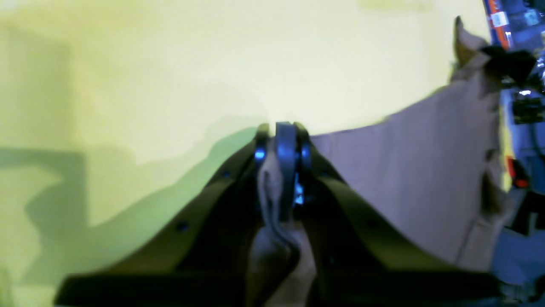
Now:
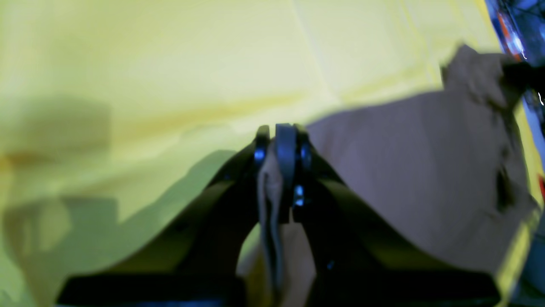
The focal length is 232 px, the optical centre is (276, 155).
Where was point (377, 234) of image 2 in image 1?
on the gripper
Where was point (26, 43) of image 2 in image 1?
out of view
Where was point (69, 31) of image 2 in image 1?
out of view
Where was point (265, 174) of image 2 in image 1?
moved
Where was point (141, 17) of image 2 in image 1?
out of view
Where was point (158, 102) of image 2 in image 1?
out of view
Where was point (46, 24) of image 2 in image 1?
out of view
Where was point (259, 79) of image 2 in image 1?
out of view
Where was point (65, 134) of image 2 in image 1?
out of view
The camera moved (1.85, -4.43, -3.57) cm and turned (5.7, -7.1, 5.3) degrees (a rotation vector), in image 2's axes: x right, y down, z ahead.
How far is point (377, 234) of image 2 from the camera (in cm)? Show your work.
Match in image 1: it moves with the camera, so can't triangulate
Depth ≈ 6.1 cm
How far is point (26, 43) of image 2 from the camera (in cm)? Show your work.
Match in image 1: out of view, so can't triangulate
Depth ≈ 11.6 cm
